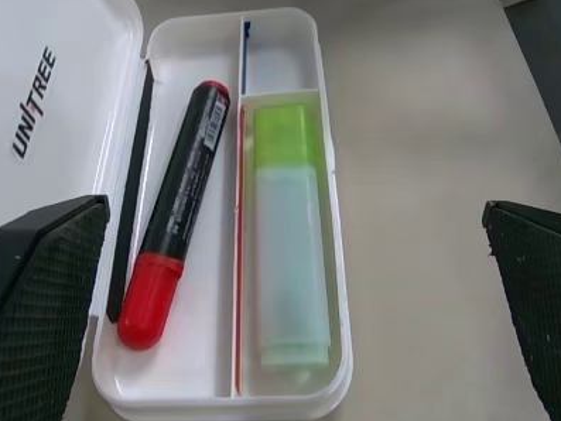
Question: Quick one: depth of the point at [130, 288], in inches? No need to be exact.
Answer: 8 inches

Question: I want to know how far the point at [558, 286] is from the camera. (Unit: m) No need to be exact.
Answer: 0.08 meters

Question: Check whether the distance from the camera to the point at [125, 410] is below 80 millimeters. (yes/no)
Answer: no

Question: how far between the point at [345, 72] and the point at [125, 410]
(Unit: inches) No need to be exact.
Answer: 7 inches

